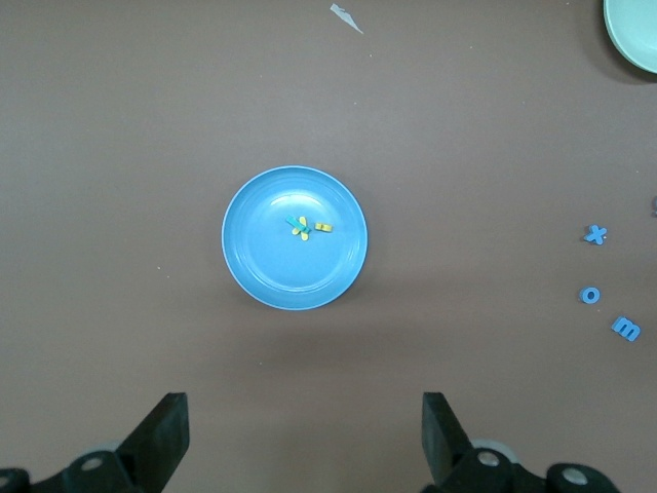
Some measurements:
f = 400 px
Query: Compute the lateral displacement of the blue plate seen at (288, 272) from the center of the fingertips.
A: 5 cm right
B: 5 cm left
Result: B: 5 cm left
